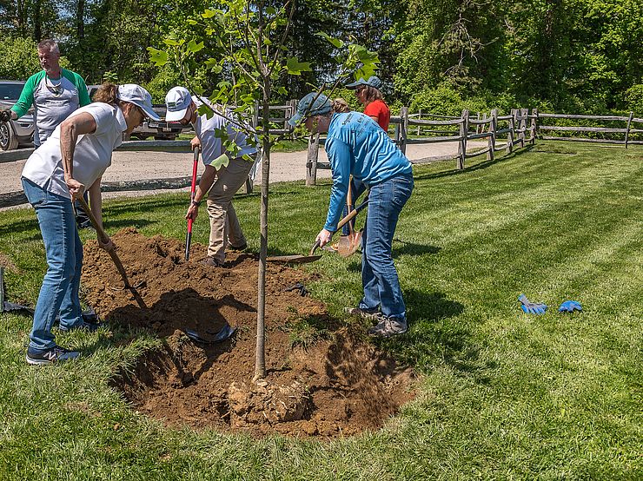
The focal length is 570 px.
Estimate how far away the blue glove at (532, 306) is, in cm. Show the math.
Endpoints: (518, 299), (545, 312)
Physical size ~ 27.1 cm
Size in the image = sqrt((545 - 518)**2 + (312 - 299)**2) = 30 px
Depth = focal length * physical size / size in the image = 570 * 27.1 / 30 = 514.9 cm
